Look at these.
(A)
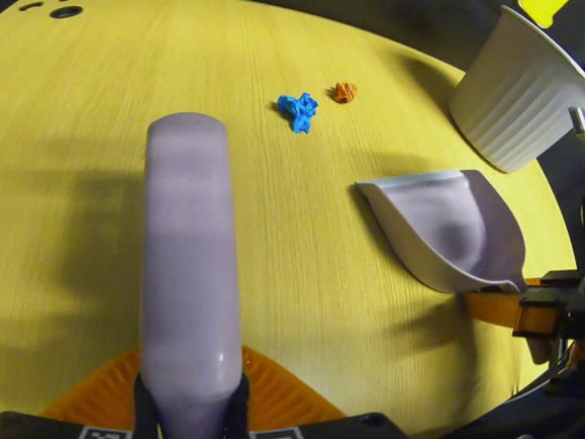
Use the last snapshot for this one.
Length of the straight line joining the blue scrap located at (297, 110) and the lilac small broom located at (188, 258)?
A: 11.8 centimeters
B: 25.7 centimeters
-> B: 25.7 centimeters
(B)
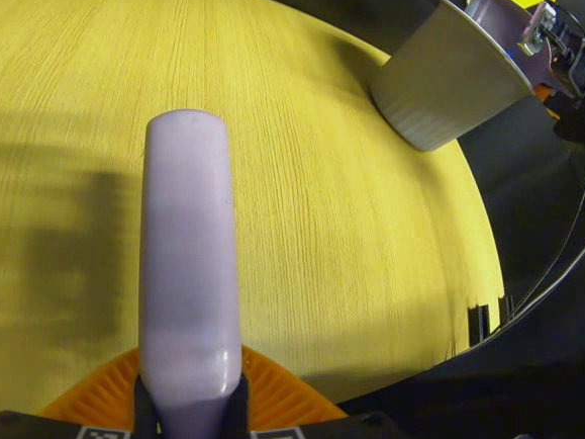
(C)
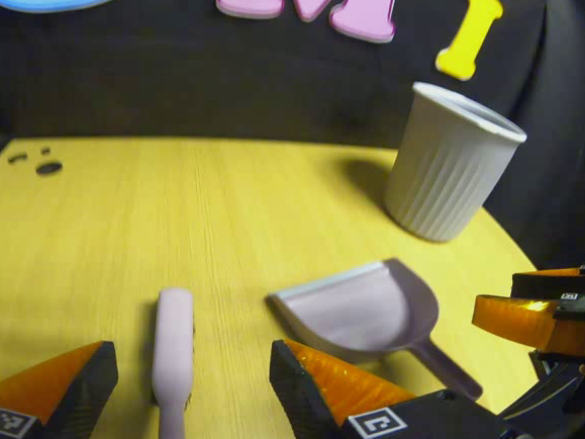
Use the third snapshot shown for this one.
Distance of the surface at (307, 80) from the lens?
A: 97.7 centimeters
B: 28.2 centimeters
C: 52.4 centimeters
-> C: 52.4 centimeters
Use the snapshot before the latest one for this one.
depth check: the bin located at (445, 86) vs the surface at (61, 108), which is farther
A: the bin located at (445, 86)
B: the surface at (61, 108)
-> A: the bin located at (445, 86)
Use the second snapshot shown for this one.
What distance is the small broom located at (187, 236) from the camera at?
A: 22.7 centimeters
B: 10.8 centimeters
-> B: 10.8 centimeters
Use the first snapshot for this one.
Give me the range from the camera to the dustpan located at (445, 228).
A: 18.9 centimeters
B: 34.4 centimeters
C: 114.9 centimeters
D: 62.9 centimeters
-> B: 34.4 centimeters
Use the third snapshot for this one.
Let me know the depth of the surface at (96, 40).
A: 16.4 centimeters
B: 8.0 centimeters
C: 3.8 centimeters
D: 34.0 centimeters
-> D: 34.0 centimeters
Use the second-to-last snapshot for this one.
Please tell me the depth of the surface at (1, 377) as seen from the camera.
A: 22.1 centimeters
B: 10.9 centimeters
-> B: 10.9 centimeters
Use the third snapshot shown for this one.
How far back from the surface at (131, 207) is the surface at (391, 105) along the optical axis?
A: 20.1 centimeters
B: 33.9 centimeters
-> A: 20.1 centimeters
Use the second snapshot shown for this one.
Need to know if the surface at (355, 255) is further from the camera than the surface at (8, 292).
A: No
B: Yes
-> B: Yes
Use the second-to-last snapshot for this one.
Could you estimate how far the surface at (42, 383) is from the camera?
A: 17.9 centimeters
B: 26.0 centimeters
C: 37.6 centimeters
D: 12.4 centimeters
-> D: 12.4 centimeters
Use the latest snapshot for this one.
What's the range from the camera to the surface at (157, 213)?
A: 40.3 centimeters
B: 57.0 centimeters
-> A: 40.3 centimeters
